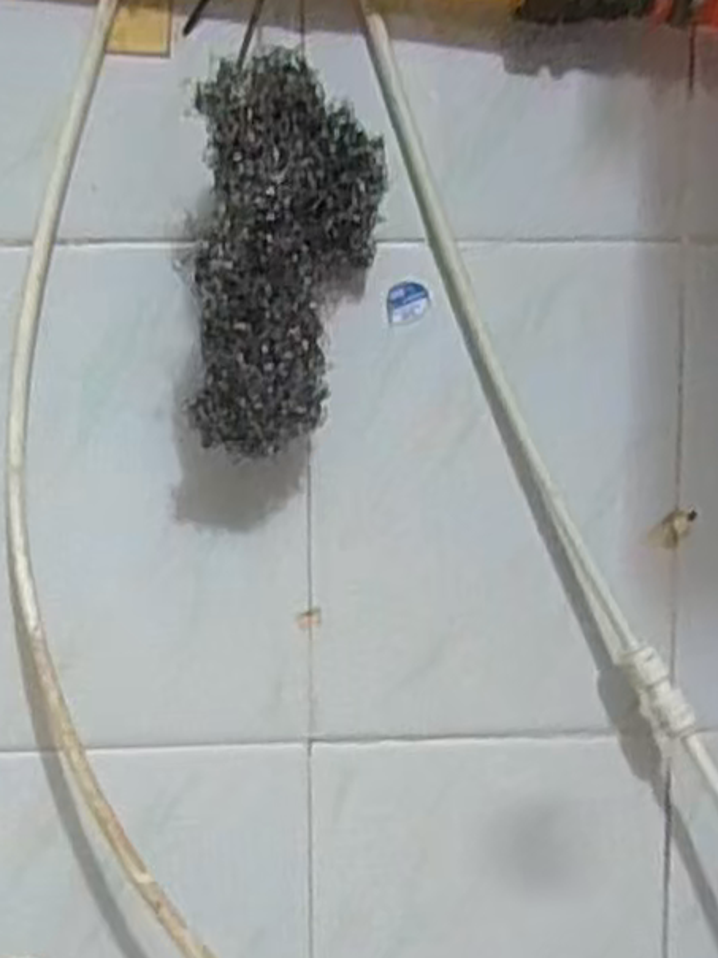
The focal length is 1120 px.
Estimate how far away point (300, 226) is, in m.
0.357
